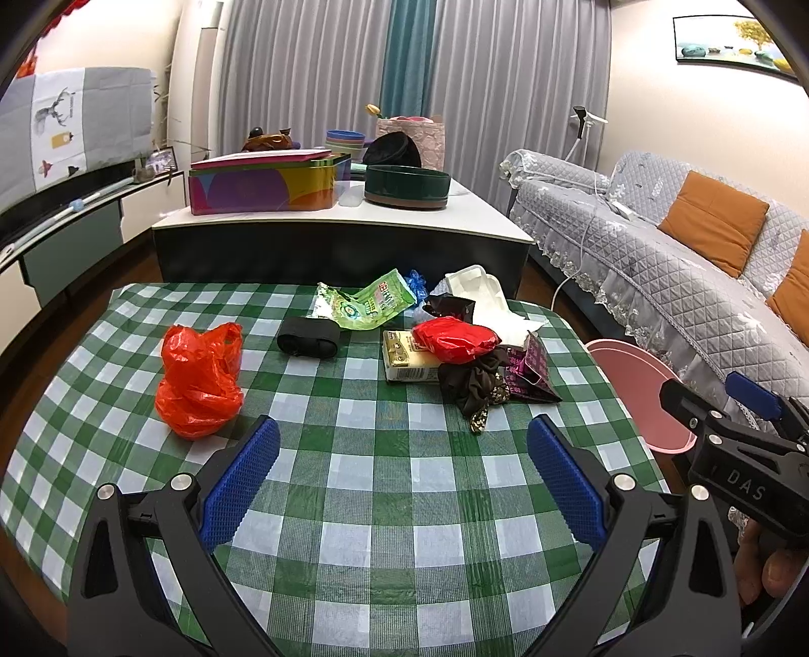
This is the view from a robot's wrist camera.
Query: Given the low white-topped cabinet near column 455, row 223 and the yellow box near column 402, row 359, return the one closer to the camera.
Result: the yellow box
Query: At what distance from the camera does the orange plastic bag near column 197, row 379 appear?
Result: 18.0 centimeters
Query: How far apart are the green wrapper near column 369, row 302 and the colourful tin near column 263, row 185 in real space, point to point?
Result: 23.1 centimeters
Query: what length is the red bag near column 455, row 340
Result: 7.0 centimeters
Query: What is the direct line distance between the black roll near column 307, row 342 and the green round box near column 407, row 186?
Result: 28.4 centimeters
